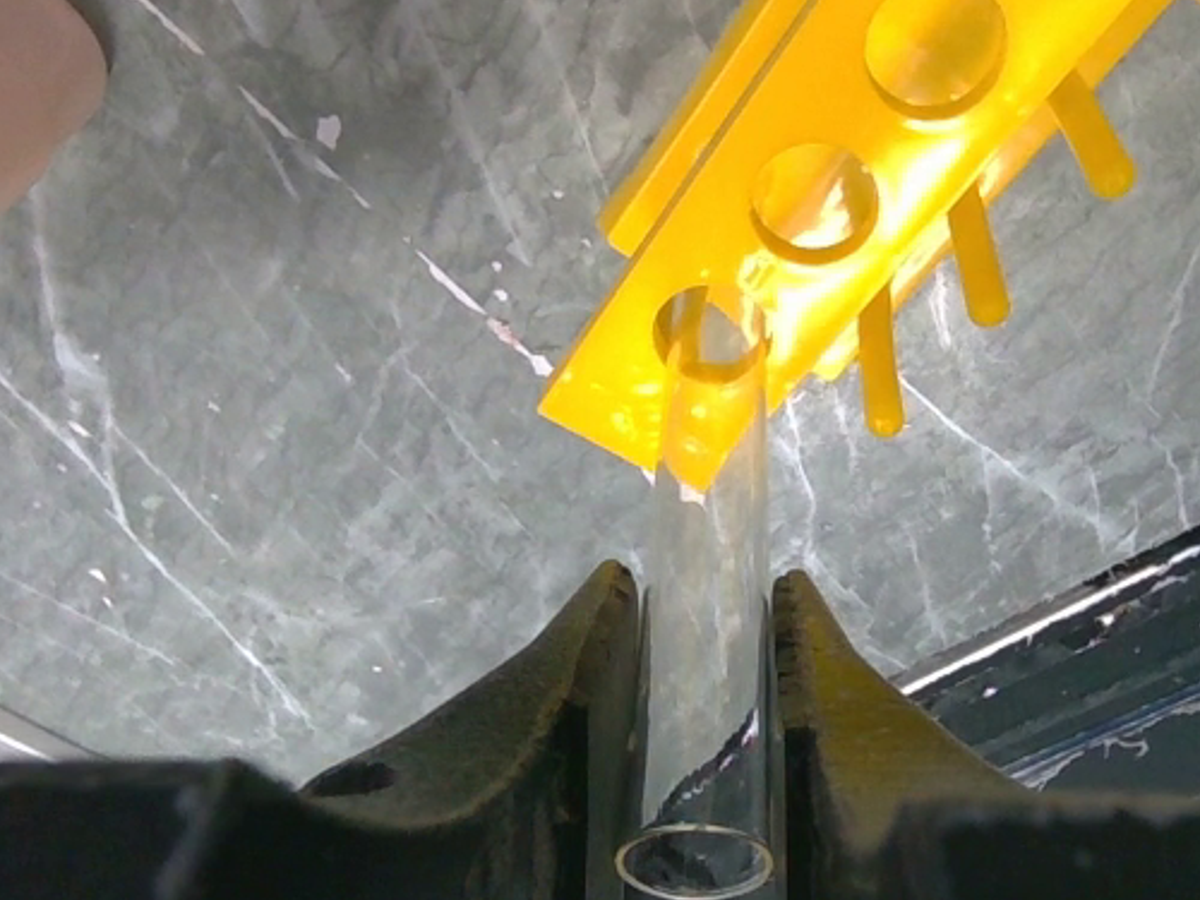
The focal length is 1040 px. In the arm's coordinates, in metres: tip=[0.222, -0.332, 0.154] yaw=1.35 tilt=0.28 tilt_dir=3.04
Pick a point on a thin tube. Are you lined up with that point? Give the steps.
Thin tube: pixel (697, 843)
Spot straight below the gripper: (713, 574)
Error right in the image ~ 0.001 m
Error up in the image ~ -0.001 m
Image right, in the arm's axes = (cos(yaw), sin(yaw)) = (cos(1.35), sin(1.35)) = (0.219, 0.976)
Image up, in the arm's axes = (-sin(yaw), cos(yaw)) = (-0.976, 0.219)
Move = error right * image right + error up * image up = 0.001 * (0.219, 0.976) + (-0.001) * (-0.976, 0.219) = (0.001, 0.001) m
Target = tip + move = (0.222, -0.332) + (0.001, 0.001) = (0.223, -0.331) m
Length of the move = sqrt(0.001**2 + 0.001**2) = 0.001 m
Lined up (within 0.02 m)? 0.001 < 0.02, so yes
